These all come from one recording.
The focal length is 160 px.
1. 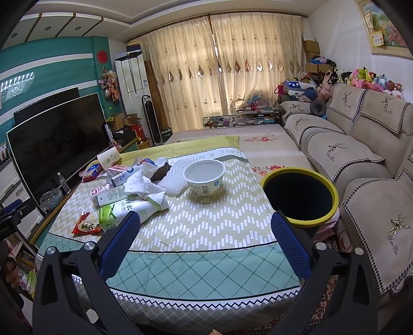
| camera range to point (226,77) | 2.56 metres |
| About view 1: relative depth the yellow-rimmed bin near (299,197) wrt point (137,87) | -1.89 metres |
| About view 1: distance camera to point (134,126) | 2.35 metres |
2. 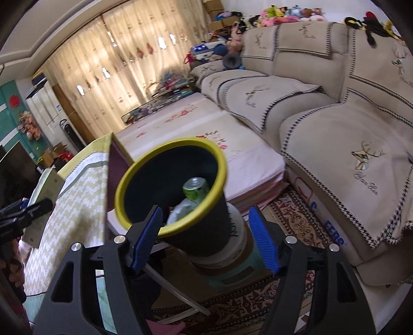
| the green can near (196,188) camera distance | 0.37 metres |
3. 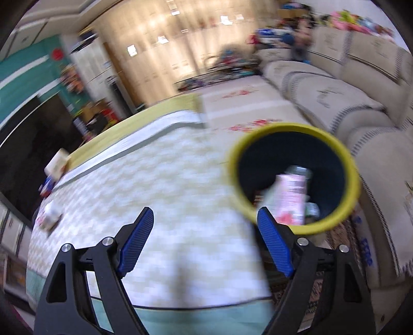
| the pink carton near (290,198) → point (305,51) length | 2.03 metres |
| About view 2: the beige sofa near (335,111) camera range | 0.54 metres |
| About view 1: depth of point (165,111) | 2.97 metres |
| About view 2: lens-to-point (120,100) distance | 2.38 metres |
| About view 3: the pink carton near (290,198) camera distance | 0.26 metres |
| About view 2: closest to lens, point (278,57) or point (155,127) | point (278,57) |
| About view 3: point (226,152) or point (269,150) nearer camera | point (269,150) |
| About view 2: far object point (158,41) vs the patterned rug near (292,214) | point (158,41) |
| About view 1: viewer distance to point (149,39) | 2.21 metres |
